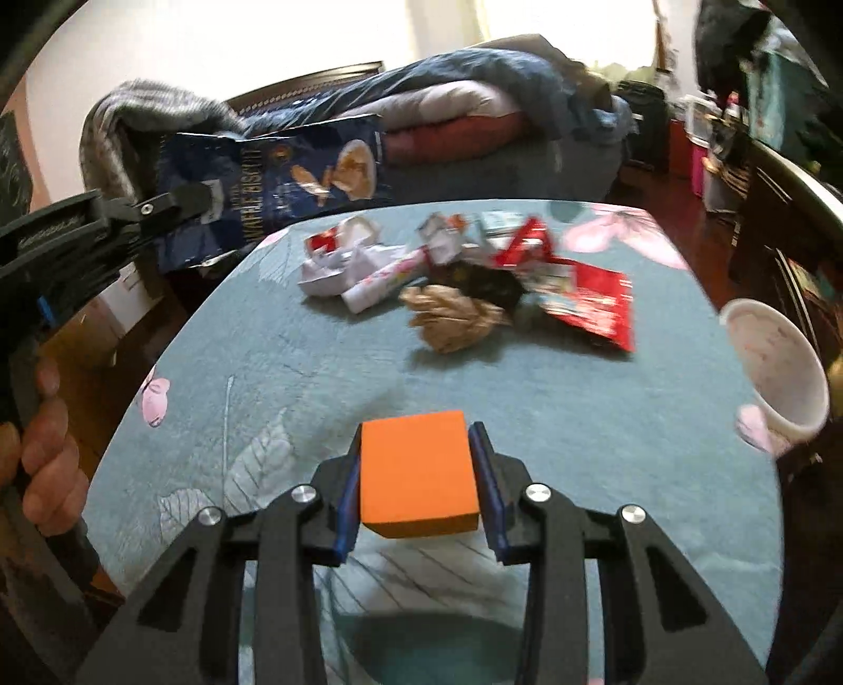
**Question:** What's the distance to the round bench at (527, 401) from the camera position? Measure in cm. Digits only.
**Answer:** 17.8

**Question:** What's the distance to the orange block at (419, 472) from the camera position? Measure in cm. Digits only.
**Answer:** 9.1

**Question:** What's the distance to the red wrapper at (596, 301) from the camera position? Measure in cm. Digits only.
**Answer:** 21.3

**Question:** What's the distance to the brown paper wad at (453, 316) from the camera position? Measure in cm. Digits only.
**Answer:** 20.1

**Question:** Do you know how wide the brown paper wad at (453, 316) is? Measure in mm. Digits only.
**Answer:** 58

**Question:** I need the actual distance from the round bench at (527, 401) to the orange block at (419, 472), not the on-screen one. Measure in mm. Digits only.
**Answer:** 107

